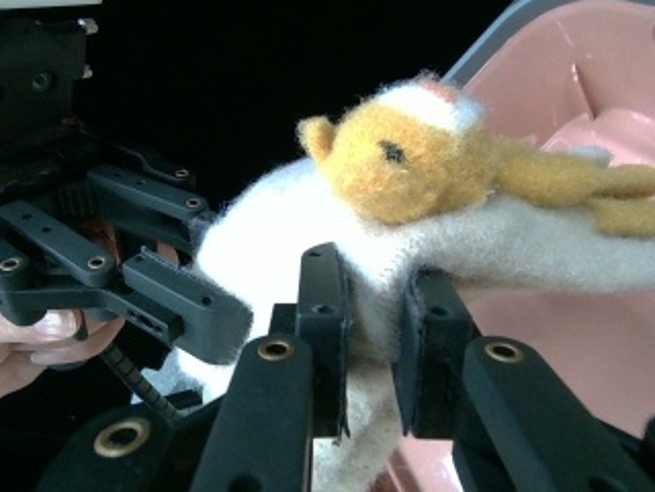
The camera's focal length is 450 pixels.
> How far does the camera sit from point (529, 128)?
about 26.1 centimetres
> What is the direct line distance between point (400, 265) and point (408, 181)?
about 1.9 centimetres
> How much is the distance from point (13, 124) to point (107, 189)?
about 3.8 centimetres
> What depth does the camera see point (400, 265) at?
about 9.9 centimetres
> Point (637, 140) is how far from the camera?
about 24.0 centimetres
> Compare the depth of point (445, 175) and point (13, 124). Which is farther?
point (13, 124)
